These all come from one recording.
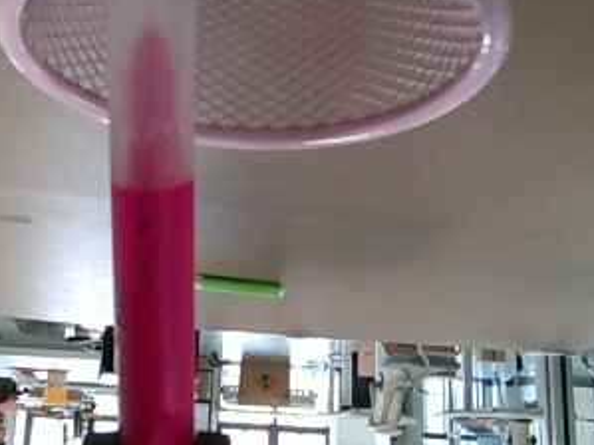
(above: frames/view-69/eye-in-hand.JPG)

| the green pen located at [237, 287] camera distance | 868 mm |
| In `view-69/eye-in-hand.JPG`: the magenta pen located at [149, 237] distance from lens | 129 mm |
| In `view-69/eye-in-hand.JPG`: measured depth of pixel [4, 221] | 642 mm |
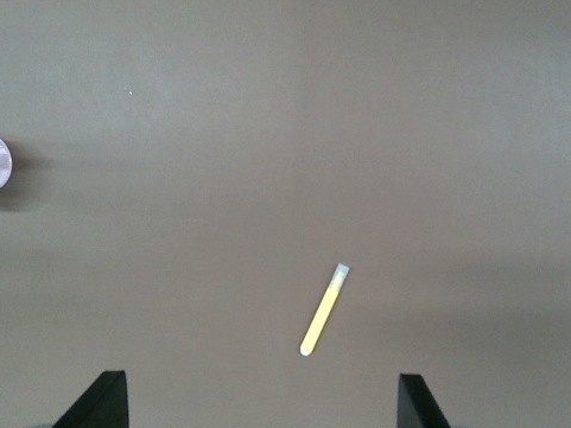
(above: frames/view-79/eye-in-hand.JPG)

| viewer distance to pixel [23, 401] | 641 mm |
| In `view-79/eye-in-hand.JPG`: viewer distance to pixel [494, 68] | 539 mm |
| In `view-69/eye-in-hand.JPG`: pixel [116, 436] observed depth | 151 mm |
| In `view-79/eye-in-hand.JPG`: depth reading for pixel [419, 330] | 588 mm |
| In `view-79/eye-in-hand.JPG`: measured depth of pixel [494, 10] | 530 mm |
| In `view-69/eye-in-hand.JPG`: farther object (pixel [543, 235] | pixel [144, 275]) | pixel [543, 235] |
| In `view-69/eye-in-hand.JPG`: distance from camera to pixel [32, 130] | 422 mm |
